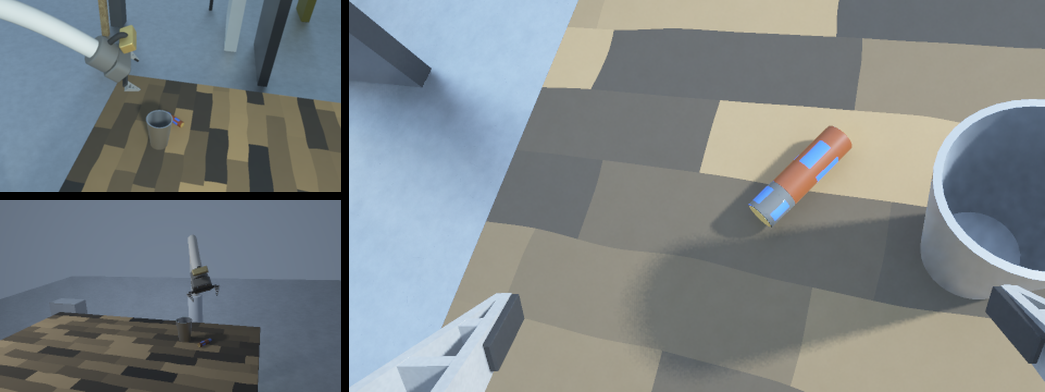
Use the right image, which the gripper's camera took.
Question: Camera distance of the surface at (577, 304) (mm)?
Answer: approx. 283 mm

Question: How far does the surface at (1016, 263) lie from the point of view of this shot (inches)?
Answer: approx. 9.0 in

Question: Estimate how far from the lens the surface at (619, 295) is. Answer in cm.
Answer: approx. 27.8 cm

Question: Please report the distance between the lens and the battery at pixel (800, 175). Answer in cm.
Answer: approx. 25.9 cm

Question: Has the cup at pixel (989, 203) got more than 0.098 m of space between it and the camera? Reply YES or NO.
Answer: YES

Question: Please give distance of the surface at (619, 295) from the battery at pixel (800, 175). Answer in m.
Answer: approx. 0.125 m

